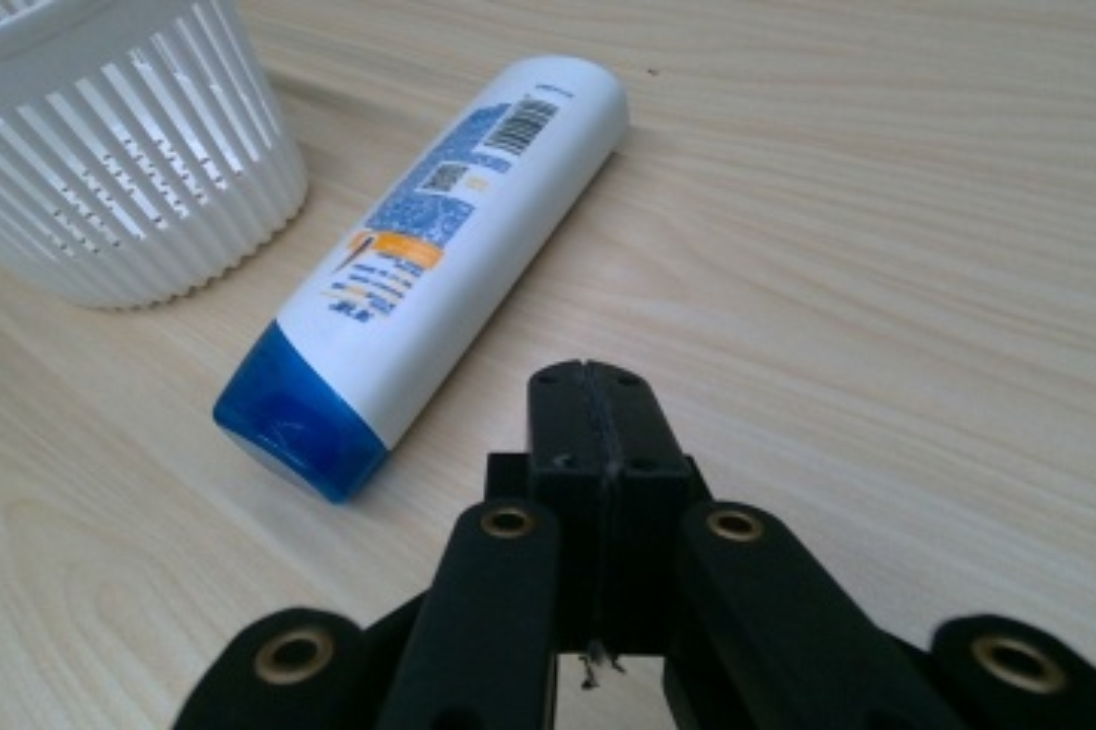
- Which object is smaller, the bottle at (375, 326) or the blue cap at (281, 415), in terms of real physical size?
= blue cap
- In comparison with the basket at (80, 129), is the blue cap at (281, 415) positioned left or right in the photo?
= right
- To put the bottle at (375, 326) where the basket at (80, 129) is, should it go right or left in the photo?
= left
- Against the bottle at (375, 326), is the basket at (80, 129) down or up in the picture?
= up
